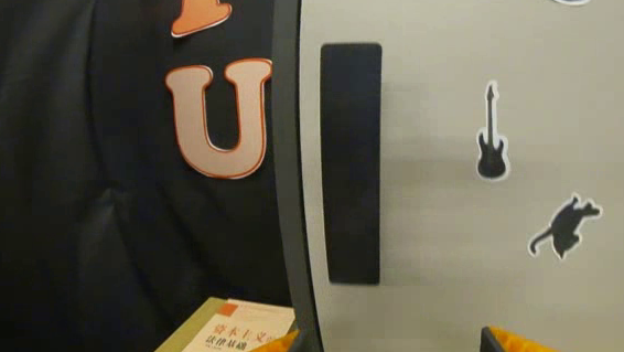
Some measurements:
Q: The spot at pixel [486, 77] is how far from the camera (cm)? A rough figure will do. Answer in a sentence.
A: From where the picture was taken, the spot at pixel [486, 77] is about 14 cm away.
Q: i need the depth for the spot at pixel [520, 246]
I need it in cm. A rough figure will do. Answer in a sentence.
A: The spot at pixel [520, 246] has a depth from the camera of 16 cm.
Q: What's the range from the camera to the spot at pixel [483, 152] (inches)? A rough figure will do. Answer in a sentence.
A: The camera sees the spot at pixel [483, 152] at a depth of 6 in.
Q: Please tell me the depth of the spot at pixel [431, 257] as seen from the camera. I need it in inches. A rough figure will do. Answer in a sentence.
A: The distance between the lens and the spot at pixel [431, 257] is 7 in.
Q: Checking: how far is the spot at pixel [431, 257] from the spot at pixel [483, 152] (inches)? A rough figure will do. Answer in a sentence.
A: A straight line from the spot at pixel [431, 257] to the spot at pixel [483, 152] would be 3 in long.
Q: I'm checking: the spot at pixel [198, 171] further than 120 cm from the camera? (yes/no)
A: no
